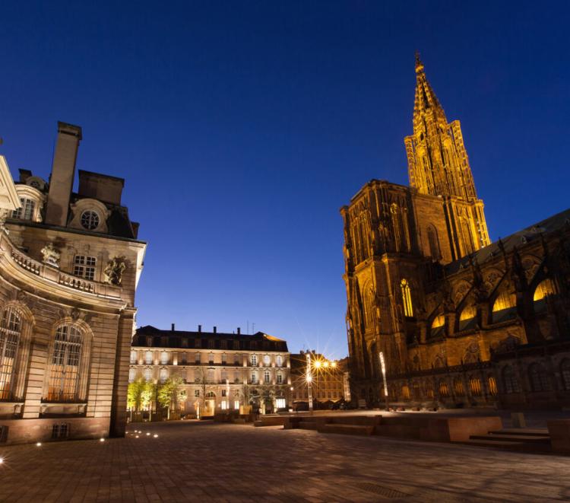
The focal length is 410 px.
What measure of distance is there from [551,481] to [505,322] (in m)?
40.3

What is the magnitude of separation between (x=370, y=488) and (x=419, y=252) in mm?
65462

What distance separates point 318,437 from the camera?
1959 cm

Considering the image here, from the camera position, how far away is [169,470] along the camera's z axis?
10344 millimetres

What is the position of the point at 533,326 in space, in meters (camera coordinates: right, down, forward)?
(24.28, 7.34, 40.19)

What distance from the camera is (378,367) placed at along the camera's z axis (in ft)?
200

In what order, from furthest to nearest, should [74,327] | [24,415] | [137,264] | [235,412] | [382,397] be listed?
[382,397] > [235,412] > [137,264] > [74,327] > [24,415]

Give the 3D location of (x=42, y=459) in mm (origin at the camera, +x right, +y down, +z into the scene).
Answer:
(-7818, 6701, 13305)

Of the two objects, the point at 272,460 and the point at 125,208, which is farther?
the point at 125,208

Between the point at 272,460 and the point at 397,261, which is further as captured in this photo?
the point at 397,261

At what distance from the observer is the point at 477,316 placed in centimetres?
4734

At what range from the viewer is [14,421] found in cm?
1897

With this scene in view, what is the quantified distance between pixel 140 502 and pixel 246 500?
177cm

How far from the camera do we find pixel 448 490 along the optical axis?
7.21 m

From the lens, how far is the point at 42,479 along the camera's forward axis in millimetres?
9320

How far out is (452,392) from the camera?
45.2 m

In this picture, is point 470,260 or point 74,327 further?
point 470,260

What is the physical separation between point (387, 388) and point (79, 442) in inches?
1775

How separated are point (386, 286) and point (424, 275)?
7528 millimetres

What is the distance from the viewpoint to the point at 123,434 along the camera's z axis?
24.0 meters

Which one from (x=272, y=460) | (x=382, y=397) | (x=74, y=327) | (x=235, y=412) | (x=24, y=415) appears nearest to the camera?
(x=272, y=460)

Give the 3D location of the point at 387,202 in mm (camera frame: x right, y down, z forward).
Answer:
(17656, -8340, 70625)

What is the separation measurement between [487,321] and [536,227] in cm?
1694
